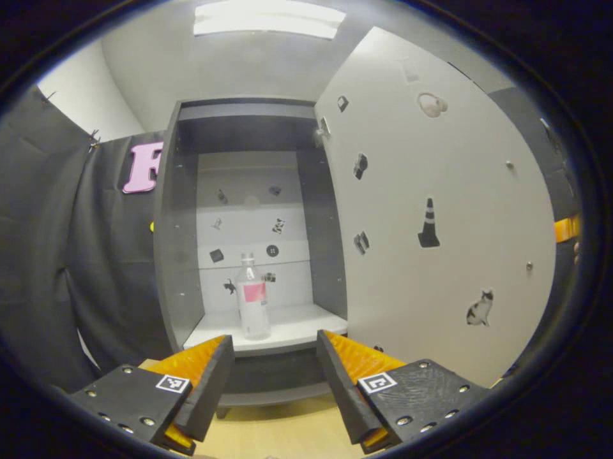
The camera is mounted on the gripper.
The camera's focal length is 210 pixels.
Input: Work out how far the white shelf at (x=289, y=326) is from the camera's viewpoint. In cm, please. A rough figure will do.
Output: Close to 45cm.
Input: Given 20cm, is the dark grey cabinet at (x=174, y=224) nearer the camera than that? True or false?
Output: false
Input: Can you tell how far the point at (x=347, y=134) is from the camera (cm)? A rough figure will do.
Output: Approximately 36cm.
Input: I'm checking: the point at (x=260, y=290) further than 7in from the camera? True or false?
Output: true
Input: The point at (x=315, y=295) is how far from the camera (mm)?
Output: Around 647mm.
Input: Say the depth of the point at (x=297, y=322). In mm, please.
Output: Its depth is about 469mm.
